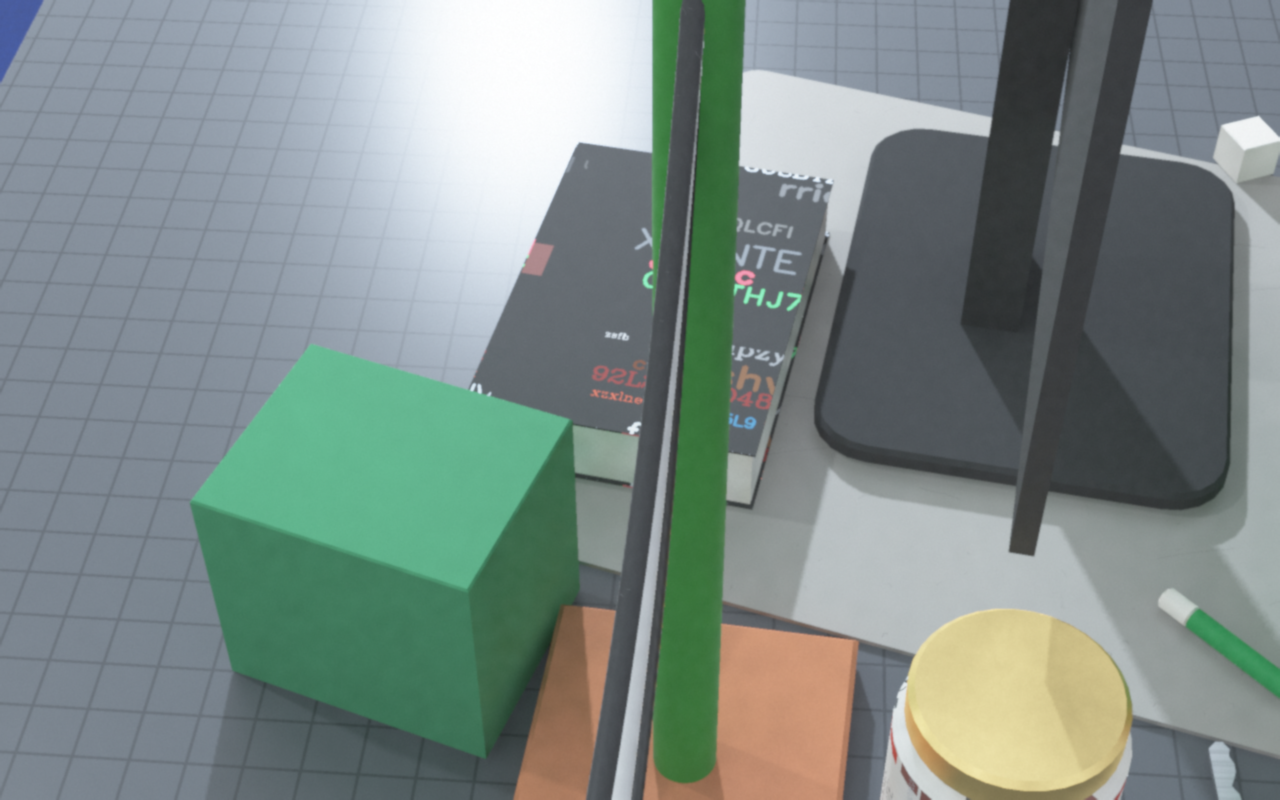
Which one is deeper in the image, the spot at x=695, y=237 or the box @ x=393, y=546?

Farther: the box @ x=393, y=546

Tell me if the spot at x=1008, y=279 is farther away than the spot at x=751, y=56. Answer yes or no.

no

depth from camera for the monitor @ x=970, y=339
[mm] Roughly is fine.

Somewhere near 838 millimetres.

How far back from the lens is the spot at x=846, y=288? [mm] Roughly is fine.

That's 861 millimetres.

what's the real distance the block @ x=1247, y=149 to the monitor @ x=970, y=339
[mm] Roughly is fine.

About 185 millimetres apart.

